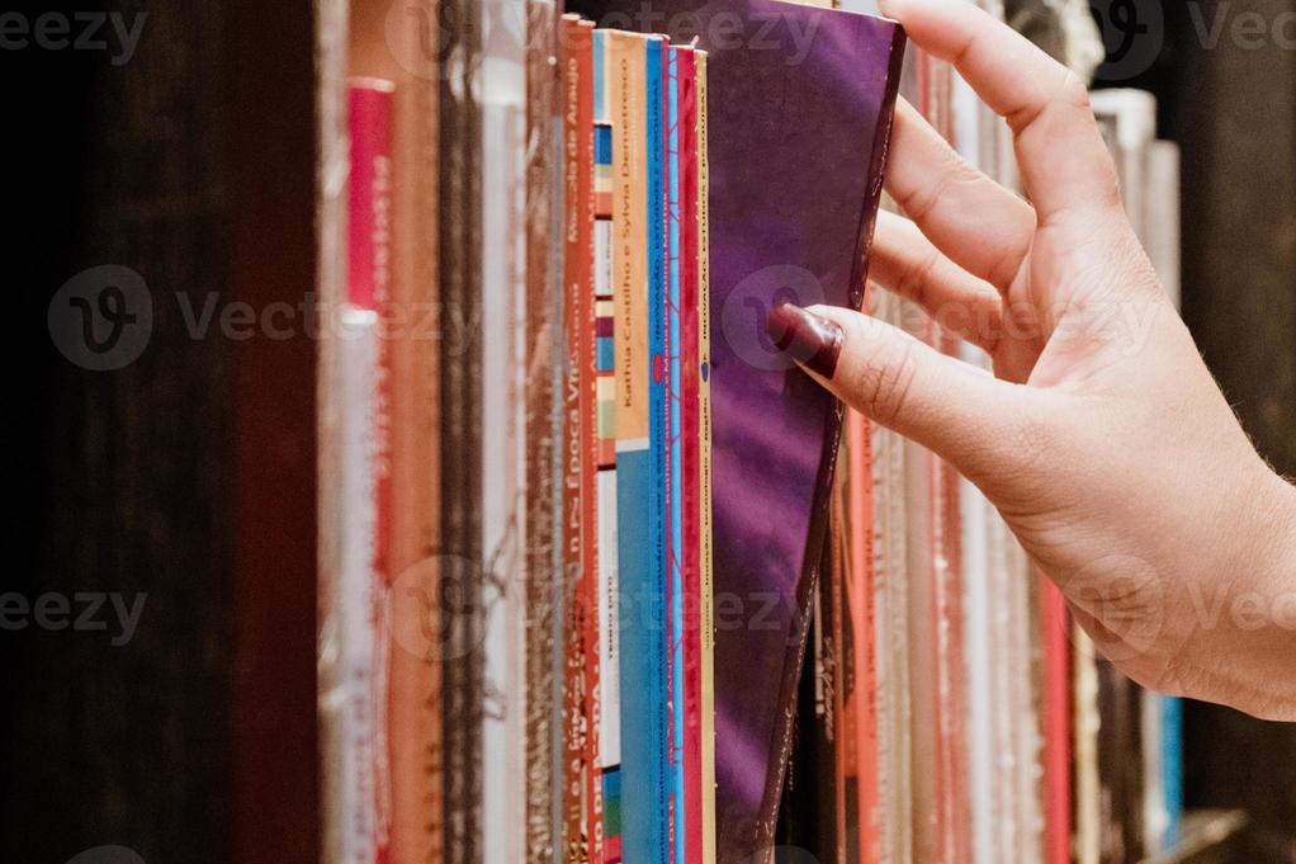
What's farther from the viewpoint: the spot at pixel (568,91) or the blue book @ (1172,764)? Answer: blue book @ (1172,764)
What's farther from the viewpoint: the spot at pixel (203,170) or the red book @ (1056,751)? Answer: red book @ (1056,751)
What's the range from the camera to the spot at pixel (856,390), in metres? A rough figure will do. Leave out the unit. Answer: 0.42
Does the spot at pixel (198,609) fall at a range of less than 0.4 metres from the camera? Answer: Yes
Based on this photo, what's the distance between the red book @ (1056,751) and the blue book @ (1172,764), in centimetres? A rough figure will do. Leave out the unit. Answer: 6
